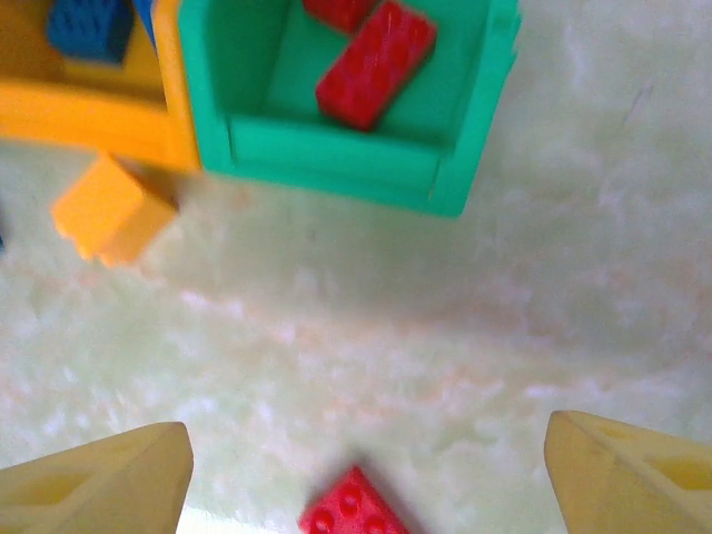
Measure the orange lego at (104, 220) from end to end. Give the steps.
Real span ≈ 4.2 cm
Endpoints: (77, 251), (139, 182)
Apparent span = √((139 − 77)² + (251 − 182)²) = 93 px
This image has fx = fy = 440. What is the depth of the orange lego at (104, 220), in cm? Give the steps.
Depth = focal length × real span / apparent span = 440 × 4.2 / 93 = 19.9 cm
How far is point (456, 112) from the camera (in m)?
0.203
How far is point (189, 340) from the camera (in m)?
0.219
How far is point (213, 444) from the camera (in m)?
0.210
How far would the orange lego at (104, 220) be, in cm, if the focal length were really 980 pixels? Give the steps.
Depth = focal length × real span / apparent span = 980 × 4.2 / 93 = 44.3 cm
